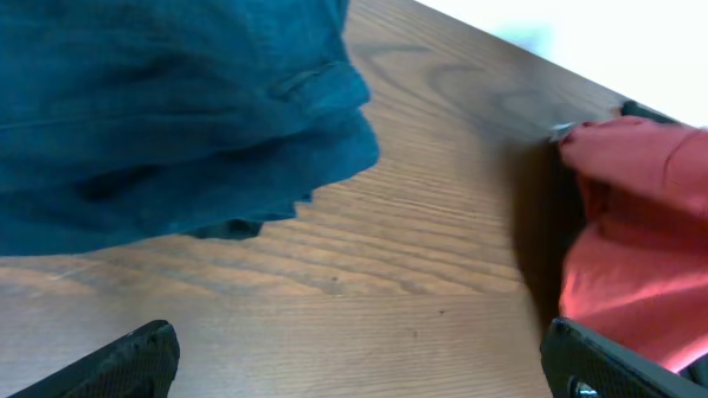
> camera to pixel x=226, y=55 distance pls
~23.5 cm
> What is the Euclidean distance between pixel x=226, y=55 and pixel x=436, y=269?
~27.5 cm
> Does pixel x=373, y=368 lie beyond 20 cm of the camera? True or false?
true
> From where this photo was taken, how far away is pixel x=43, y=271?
~24.3 cm
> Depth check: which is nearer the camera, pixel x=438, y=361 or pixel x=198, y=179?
pixel x=198, y=179
